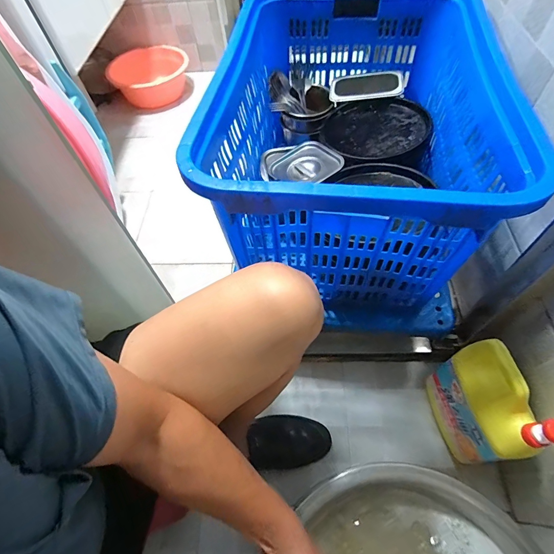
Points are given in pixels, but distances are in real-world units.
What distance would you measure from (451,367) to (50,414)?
2.038 feet

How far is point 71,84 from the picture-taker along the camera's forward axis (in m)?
0.81

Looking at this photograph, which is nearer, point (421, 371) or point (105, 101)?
point (421, 371)

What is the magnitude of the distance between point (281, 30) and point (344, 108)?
227mm

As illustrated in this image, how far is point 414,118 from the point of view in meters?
0.74

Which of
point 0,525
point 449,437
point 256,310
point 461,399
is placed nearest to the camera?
point 0,525

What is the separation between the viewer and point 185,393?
38.7 centimetres

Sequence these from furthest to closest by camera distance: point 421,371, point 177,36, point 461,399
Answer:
1. point 177,36
2. point 421,371
3. point 461,399

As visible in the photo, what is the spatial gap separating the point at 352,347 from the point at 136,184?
35.89 inches

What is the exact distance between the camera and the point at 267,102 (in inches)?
30.36

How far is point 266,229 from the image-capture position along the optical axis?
491 mm

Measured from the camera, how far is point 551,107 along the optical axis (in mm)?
532

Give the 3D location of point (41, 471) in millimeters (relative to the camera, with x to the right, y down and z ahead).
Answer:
(-160, 132, 227)

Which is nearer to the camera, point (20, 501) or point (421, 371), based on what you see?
point (20, 501)

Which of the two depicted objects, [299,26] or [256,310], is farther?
[299,26]

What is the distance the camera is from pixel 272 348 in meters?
0.38

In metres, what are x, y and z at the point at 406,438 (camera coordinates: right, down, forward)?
(0.265, 0.331, 0.687)

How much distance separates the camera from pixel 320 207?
1.397ft

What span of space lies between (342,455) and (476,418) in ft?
0.89

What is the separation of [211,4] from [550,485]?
5.532 ft

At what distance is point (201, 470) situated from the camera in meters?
0.36

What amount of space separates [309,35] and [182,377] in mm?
822

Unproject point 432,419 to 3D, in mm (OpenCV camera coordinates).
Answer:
(325, 299, 699)
